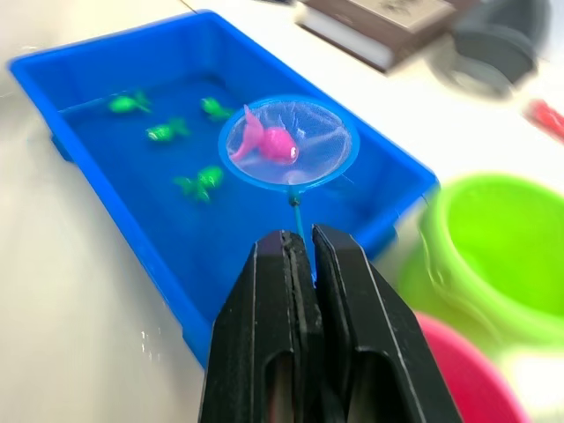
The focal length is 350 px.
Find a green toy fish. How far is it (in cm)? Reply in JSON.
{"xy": [210, 176], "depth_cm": 28.6}
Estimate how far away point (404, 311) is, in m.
0.063
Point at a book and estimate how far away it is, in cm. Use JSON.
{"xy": [381, 31], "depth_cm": 44.7}
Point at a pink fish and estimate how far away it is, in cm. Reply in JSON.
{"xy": [275, 144], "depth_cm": 18.9}
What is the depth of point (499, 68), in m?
0.435
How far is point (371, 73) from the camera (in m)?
0.448
